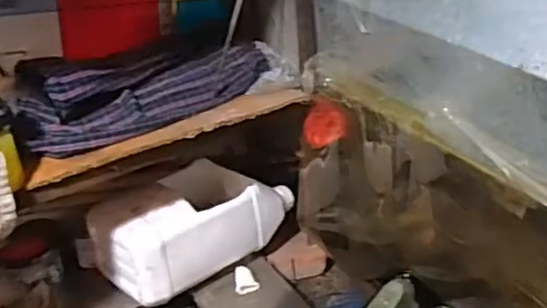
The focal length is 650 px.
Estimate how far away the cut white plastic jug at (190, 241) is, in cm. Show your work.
Edge pixels: (108, 279), (289, 188)
Actual size ≈ 31.8 cm
Apparent size = sqrt((289 - 108)^2 + (279 - 188)^2) = 203 px
Depth = focal length * actual size / apparent size = 650 * 31.8 / 203 = 101.8 cm
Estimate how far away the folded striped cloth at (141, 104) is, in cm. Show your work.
Edge pixels: (14, 112), (270, 69)
Actual size ≈ 36.5 cm
Apparent size = sqrt((270 - 14)^2 + (112 - 69)^2) = 260 px
Depth = focal length * actual size / apparent size = 650 * 36.5 / 260 = 91.2 cm
